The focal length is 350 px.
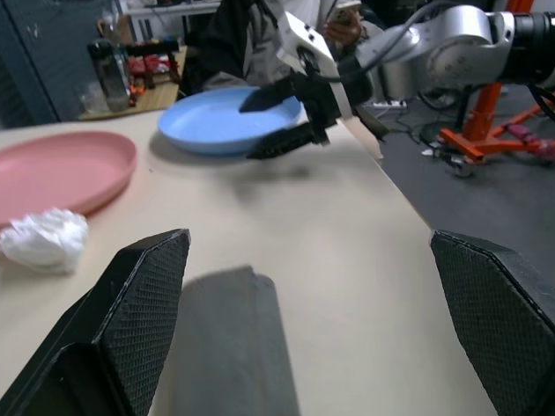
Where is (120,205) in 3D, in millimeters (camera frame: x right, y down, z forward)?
(-158, -3, 348)

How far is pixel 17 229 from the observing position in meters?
0.256

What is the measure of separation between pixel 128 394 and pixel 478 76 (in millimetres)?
361

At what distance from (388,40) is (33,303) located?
14.50 inches

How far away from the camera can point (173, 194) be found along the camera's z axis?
1.170ft

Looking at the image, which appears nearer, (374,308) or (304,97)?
(374,308)

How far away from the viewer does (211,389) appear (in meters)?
0.161

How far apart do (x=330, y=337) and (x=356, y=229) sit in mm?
108

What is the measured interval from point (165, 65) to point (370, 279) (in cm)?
119.9

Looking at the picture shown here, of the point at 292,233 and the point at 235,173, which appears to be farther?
the point at 235,173

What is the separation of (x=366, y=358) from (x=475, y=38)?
0.270 m

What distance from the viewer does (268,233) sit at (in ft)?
0.978

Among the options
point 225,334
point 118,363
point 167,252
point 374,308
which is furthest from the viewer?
point 374,308

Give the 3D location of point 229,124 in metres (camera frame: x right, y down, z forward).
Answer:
(-0.066, -0.116, 0.480)

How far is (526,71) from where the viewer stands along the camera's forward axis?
306 millimetres

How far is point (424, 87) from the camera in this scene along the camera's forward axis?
1.085 ft

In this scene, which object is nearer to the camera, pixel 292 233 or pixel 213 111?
pixel 292 233

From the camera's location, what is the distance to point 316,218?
311mm

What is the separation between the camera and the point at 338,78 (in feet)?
1.032

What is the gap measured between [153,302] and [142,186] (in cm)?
32.5

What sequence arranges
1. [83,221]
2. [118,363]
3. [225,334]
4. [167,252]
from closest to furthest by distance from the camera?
[118,363] → [167,252] → [225,334] → [83,221]

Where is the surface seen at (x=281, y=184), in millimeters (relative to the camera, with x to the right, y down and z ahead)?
(4, -24, 358)

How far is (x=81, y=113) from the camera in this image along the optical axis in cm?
100.1
